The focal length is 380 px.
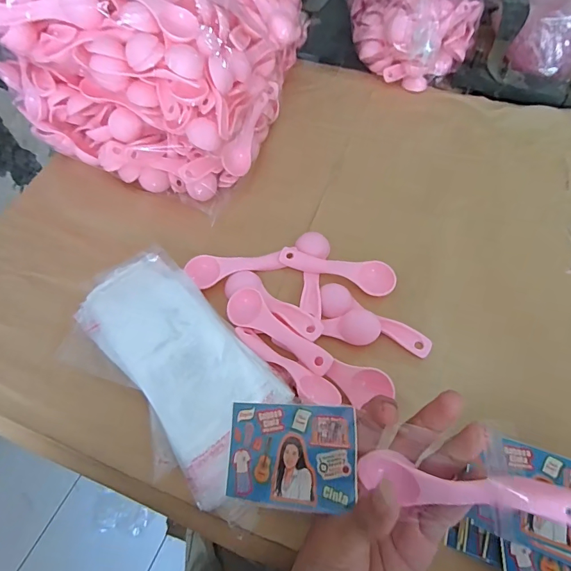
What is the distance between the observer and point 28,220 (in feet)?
1.41

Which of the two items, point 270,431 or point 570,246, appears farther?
point 570,246

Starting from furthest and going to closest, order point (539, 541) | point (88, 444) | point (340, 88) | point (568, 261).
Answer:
point (340, 88) → point (568, 261) → point (88, 444) → point (539, 541)

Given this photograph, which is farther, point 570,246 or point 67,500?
point 67,500

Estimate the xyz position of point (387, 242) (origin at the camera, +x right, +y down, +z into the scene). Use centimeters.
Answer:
(11.0, -4.6, 40.7)

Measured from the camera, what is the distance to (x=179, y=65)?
0.37m

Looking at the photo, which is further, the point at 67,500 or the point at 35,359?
the point at 67,500

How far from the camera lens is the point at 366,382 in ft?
0.99

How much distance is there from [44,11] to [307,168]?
29.7 centimetres

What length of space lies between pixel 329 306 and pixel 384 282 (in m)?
0.06

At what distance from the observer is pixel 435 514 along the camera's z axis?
215 mm

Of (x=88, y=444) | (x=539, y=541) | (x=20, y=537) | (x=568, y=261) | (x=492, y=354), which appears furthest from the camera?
(x=20, y=537)

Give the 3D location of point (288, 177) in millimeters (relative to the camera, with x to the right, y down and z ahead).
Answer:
(4, -126, 447)

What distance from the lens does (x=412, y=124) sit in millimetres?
513

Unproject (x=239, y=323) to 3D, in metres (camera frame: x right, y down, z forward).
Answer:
(-0.040, 0.035, 0.348)

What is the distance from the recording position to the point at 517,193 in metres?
0.44

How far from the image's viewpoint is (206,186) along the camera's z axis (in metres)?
0.42

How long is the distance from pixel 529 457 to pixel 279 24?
52.6 centimetres

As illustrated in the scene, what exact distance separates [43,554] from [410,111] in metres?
1.33

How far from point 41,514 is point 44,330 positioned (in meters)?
1.02

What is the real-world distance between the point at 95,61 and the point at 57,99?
8.7 cm

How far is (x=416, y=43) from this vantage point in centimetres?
50.3

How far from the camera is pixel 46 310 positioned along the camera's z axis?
366mm
